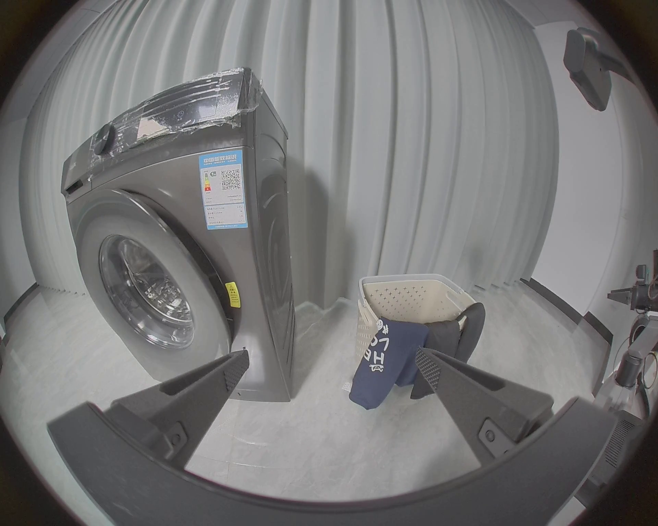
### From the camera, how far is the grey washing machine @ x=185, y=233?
9.2 inches

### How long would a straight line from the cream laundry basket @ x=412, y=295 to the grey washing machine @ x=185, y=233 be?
29.4 inches

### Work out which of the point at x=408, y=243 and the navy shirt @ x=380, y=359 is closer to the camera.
the navy shirt @ x=380, y=359

